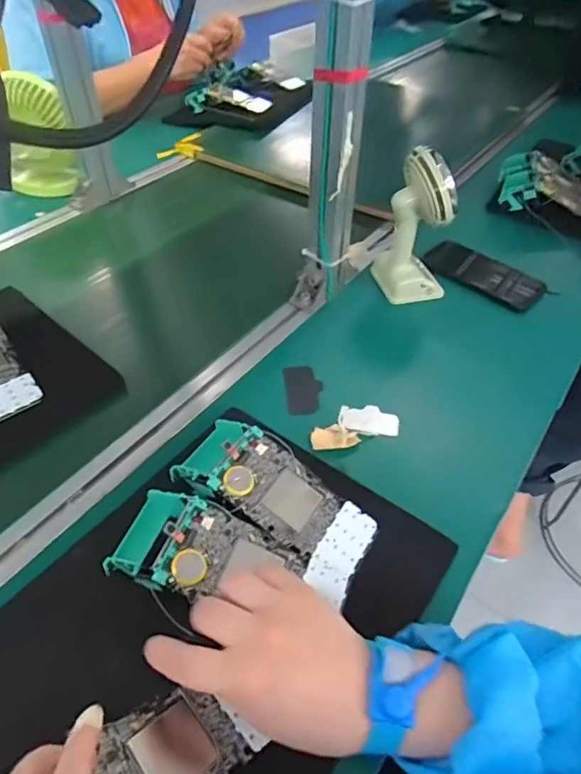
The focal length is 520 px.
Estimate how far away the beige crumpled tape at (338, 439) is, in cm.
51.9
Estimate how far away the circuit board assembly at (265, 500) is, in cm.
44.0
